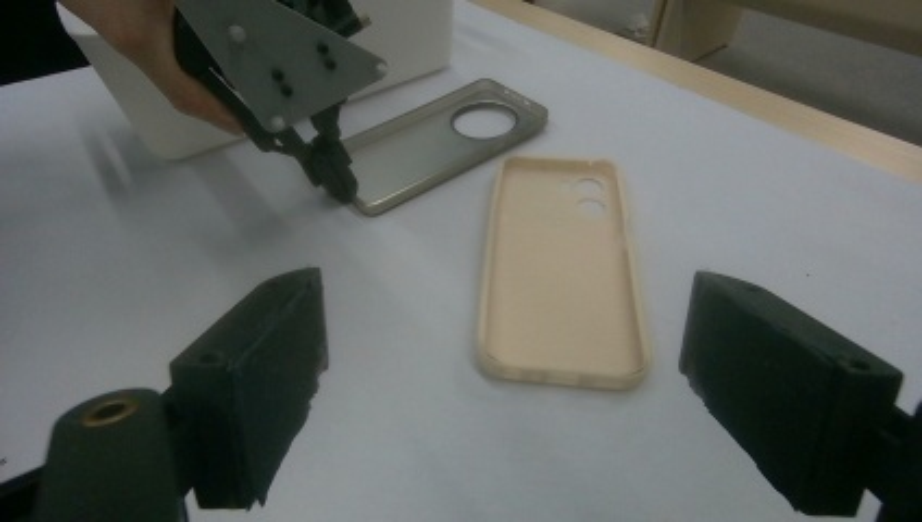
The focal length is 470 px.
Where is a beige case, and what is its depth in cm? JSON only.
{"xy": [559, 270], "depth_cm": 26.5}
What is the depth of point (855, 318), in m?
0.235
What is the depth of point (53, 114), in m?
0.400
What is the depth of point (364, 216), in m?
0.301
